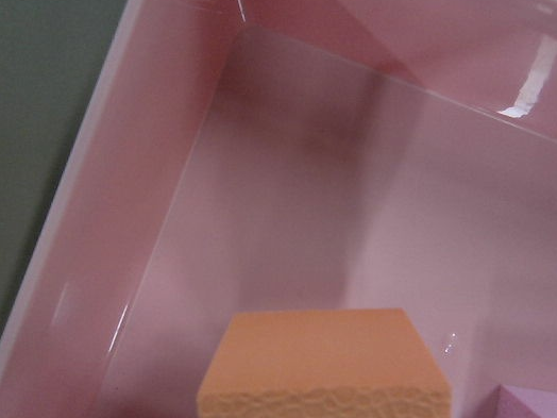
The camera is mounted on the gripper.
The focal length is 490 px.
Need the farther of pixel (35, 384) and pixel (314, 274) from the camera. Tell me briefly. Pixel (314, 274), by depth.
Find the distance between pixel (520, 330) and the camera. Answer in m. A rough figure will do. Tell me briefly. Close to 0.24 m.
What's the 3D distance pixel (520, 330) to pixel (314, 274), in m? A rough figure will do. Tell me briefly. They're about 0.11 m apart.
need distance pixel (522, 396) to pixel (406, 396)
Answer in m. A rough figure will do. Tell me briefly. ~0.13 m
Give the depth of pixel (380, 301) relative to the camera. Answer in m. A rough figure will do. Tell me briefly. Looks like 0.24 m.
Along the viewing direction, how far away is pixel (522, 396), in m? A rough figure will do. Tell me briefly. Pixel (522, 396) sits about 0.23 m away.
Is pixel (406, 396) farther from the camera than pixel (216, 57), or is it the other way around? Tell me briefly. Pixel (216, 57).
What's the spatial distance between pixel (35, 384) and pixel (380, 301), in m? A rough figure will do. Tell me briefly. Roughly 0.15 m in a straight line.
